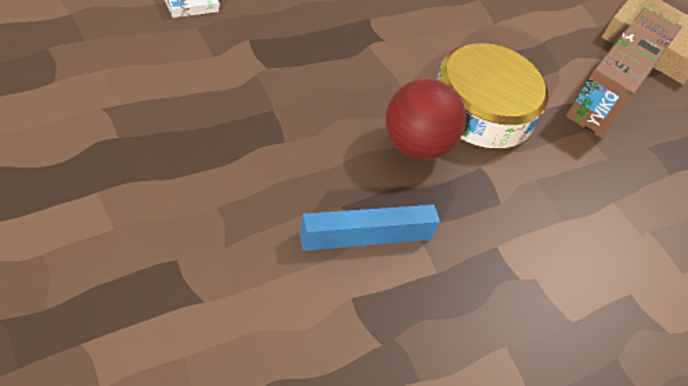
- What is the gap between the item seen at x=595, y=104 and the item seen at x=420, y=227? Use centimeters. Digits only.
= 17.4
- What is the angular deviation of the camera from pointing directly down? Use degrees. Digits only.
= 39
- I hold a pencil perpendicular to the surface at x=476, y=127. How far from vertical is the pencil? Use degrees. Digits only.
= 90
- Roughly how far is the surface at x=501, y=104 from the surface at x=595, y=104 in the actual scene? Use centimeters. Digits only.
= 8.8
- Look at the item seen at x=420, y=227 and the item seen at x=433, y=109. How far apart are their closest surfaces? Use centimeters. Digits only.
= 4.2
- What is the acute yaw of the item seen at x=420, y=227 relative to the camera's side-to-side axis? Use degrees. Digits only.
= 12
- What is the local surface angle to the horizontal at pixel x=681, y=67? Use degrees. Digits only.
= 90
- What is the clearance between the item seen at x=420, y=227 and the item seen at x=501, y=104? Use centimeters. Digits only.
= 8.4
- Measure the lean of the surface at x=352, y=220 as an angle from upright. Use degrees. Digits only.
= 89
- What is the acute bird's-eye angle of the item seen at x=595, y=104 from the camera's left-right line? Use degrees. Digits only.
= 54
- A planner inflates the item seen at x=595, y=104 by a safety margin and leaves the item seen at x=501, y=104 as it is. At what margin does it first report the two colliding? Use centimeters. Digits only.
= 3.0
